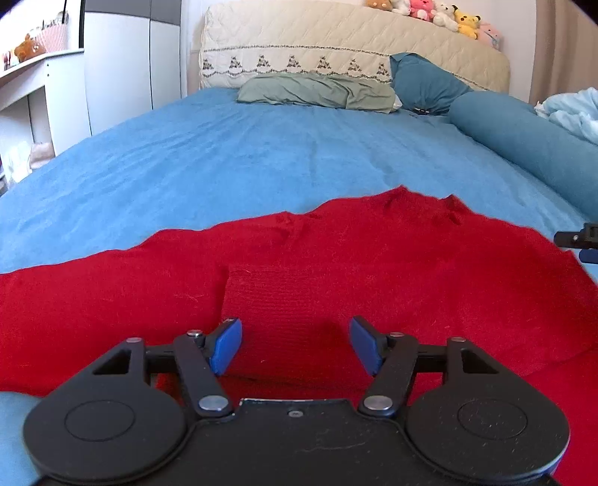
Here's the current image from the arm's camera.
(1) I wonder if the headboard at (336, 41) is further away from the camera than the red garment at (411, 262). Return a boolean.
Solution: true
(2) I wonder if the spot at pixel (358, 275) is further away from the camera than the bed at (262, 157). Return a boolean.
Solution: false
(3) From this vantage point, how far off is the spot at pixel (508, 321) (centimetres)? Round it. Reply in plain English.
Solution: Seen from the camera, the spot at pixel (508, 321) lies at a depth of 16 cm.
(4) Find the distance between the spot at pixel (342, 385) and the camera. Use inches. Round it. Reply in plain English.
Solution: The z-distance from the camera to the spot at pixel (342, 385) is 5 in.
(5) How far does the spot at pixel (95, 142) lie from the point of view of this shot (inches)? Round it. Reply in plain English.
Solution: Seen from the camera, the spot at pixel (95, 142) lies at a depth of 18 in.
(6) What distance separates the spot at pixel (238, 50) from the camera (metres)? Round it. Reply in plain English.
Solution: The camera is separated from the spot at pixel (238, 50) by 1.12 m.
